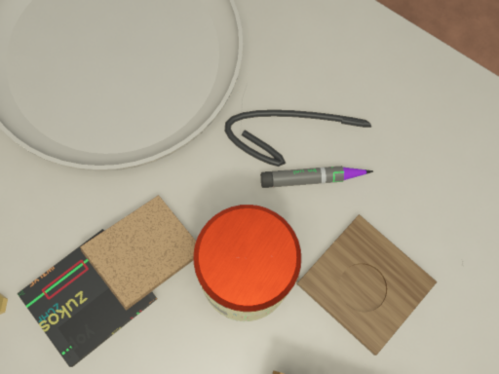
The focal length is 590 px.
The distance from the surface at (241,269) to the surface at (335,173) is 160 mm.
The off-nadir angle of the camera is 16 deg.
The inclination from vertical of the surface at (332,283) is 90 deg.
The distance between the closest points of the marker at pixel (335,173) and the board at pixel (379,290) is 32 mm.
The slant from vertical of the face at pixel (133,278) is 78 deg.
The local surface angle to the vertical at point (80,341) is 90 deg.
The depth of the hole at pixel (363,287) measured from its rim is 4 mm.
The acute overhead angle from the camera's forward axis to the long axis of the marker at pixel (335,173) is 81 deg.
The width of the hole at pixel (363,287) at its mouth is 41 mm.
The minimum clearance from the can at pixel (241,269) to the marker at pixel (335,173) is 42 mm.
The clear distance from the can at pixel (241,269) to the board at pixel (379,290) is 7 mm.
